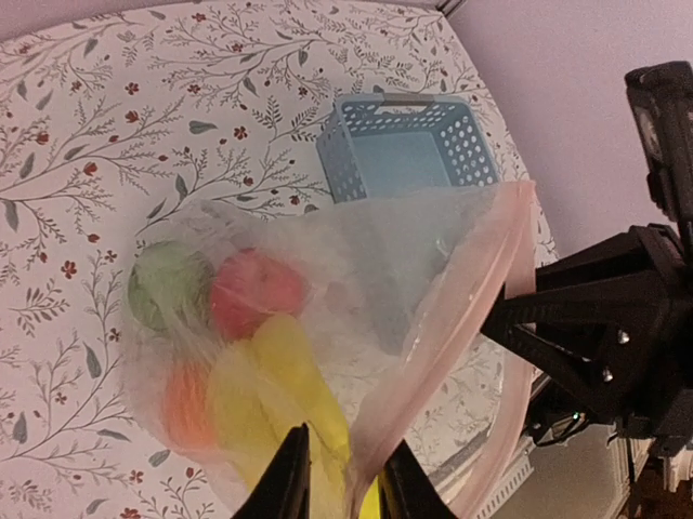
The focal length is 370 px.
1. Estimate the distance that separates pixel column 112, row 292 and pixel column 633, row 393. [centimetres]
39.0 cm
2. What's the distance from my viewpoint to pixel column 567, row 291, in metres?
0.129 m
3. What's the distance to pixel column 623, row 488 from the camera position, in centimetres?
62.5 cm
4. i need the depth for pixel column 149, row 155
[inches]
13.5 in
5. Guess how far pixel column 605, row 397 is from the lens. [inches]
4.8 in
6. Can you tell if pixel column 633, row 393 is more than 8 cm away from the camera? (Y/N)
Y
